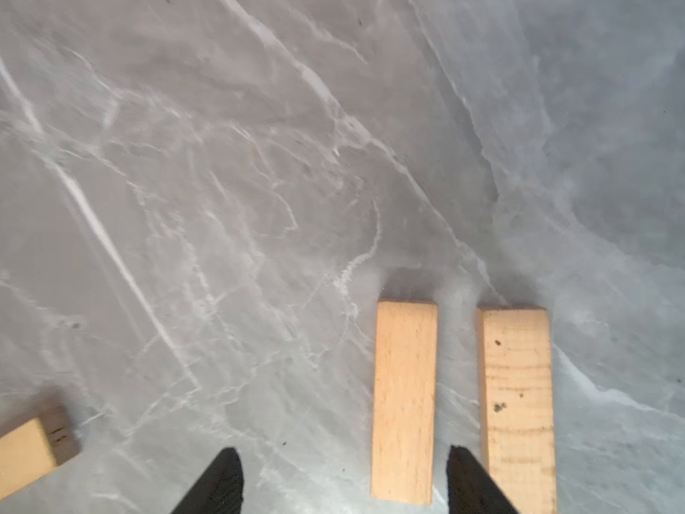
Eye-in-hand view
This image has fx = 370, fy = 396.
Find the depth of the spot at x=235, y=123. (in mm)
roughly 180 millimeters
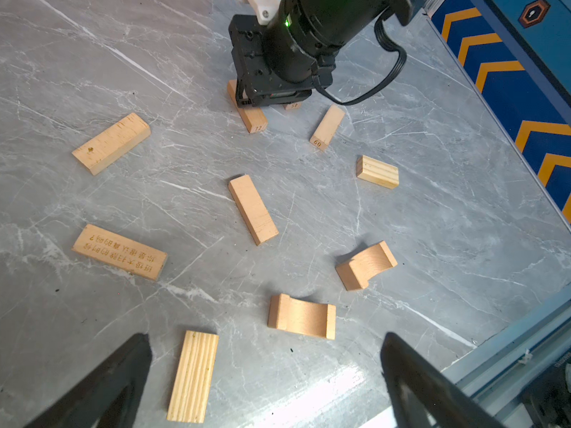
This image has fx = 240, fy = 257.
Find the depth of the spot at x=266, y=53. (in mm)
roughly 217 millimeters
